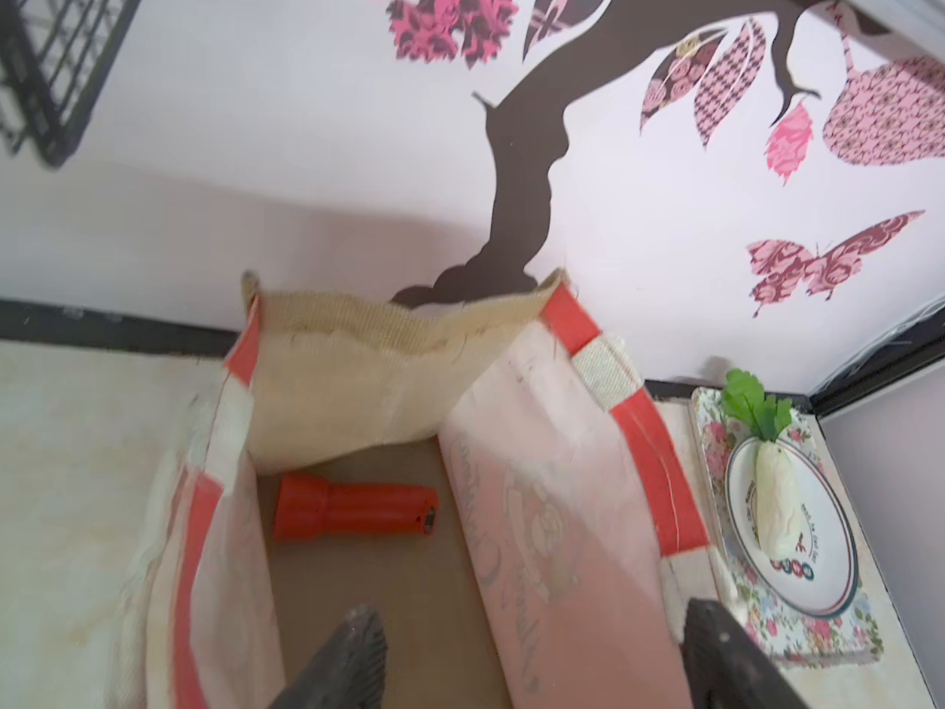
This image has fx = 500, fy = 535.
tcp to the bag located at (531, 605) along the approach axis, how far
Use m.
0.189m
